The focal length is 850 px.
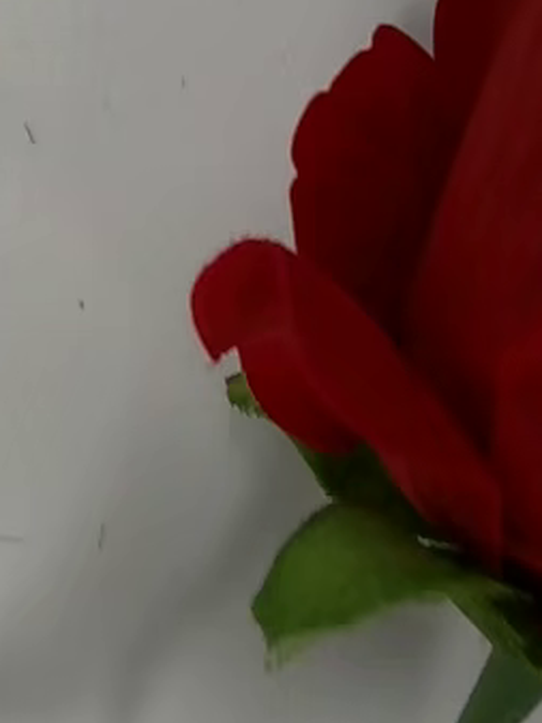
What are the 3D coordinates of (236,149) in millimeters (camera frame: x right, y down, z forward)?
(-4, -25, 105)

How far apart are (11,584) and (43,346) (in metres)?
0.036

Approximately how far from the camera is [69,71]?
0.335ft

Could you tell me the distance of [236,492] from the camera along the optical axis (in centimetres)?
11.6

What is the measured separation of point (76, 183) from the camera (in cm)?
10.5

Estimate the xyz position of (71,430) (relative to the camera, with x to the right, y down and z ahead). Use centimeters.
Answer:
(-2.7, 0.9, 11.3)

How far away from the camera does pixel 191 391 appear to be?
0.368 ft

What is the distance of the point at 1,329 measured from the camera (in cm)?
10.9

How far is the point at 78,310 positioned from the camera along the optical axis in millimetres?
109

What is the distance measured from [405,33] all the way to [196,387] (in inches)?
1.90

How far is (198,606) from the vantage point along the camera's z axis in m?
0.120

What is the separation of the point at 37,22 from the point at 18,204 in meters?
0.020

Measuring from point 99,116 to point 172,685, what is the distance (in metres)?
0.081

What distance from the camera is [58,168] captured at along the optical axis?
0.343 ft

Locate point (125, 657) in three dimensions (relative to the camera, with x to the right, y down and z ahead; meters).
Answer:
(-0.022, 0.045, 0.122)

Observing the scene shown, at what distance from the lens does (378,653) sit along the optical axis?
4.89 inches

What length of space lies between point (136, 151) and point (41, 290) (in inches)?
0.82
